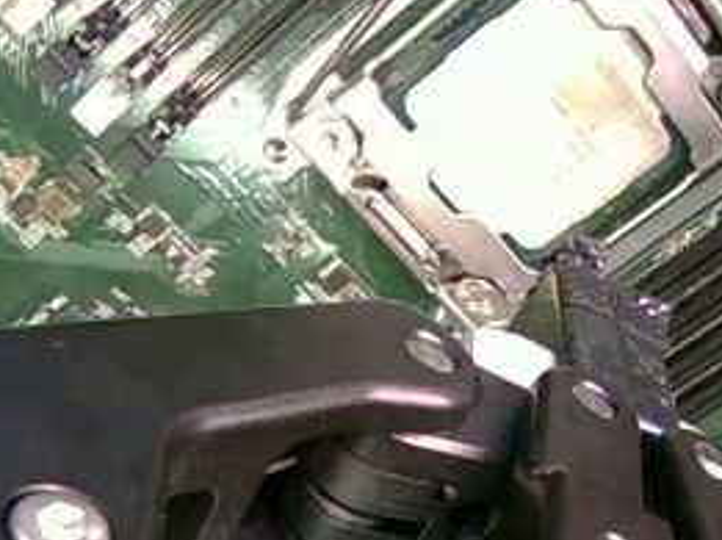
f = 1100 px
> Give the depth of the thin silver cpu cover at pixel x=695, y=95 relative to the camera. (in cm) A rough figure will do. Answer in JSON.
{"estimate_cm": 21}
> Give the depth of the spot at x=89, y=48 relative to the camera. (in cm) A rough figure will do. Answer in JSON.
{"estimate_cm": 22}
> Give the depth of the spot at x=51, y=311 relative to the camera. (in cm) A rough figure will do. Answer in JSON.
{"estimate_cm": 26}
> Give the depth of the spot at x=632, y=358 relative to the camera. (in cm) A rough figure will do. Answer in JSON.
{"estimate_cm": 14}
